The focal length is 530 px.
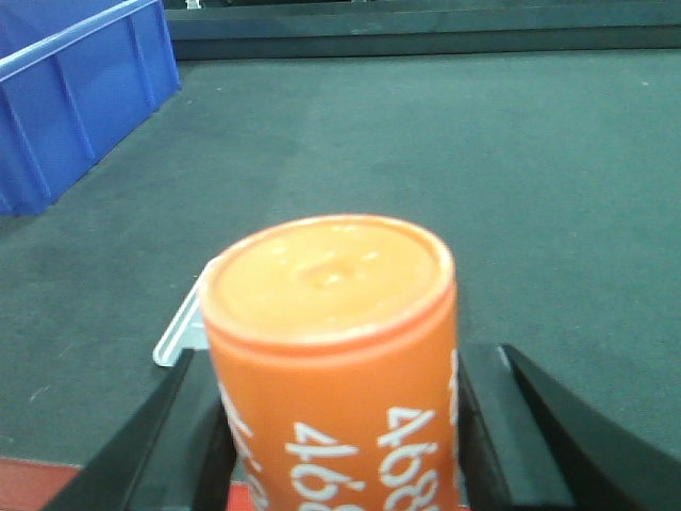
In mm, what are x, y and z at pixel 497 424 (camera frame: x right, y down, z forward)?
(24, 28, 81)

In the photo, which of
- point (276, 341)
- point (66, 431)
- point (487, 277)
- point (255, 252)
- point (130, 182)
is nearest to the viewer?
point (276, 341)

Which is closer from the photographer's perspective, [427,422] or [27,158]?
[427,422]

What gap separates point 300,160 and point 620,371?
1.500ft

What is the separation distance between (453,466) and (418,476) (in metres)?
0.011

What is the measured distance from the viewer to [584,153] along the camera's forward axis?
66.0 cm

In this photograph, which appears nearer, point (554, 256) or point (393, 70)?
point (554, 256)

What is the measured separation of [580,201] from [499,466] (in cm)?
56.2

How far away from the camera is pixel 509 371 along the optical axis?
0.093 m

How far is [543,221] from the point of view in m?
0.552

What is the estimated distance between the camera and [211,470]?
0.080m

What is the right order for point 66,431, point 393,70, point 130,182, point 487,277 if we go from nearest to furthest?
point 66,431 < point 487,277 < point 130,182 < point 393,70

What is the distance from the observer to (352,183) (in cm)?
64.9

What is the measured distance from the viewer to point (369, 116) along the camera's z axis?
80.7cm

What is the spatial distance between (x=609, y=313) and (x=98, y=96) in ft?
2.228

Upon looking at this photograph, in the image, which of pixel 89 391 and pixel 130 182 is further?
pixel 130 182

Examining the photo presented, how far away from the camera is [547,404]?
80 mm

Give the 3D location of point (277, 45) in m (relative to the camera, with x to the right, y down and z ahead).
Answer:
(-0.127, -0.384, 1.060)

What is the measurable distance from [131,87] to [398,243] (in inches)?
32.50

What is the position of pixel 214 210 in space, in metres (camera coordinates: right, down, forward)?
(-0.149, -0.032, 0.623)

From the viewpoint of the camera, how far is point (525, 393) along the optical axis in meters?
0.087

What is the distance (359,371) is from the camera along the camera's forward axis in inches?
2.87

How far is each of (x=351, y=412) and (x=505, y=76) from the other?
91.1 centimetres
